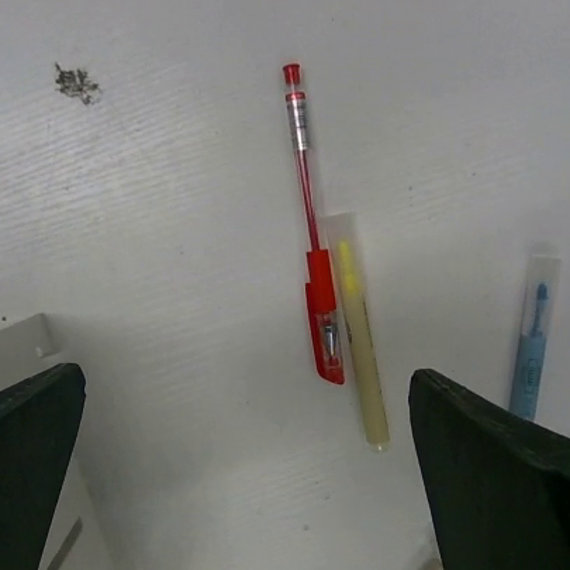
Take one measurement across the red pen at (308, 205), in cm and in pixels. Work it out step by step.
Real size ~ 14.7 cm
Edges: (291, 65), (331, 382)
Size in pixels = sqrt((331 - 291)**2 + (382 - 65)**2) = 320 px
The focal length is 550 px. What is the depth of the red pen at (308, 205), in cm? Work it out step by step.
Distance = focal length * real size / size in pixels = 550 * 14.7 / 320 = 25.3 cm
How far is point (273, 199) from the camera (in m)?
0.257
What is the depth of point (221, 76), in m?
0.247
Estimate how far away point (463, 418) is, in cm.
10.8
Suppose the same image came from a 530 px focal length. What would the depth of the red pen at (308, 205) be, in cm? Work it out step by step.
Distance = focal length * real size / size in pixels = 530 * 14.7 / 320 = 24.3 cm
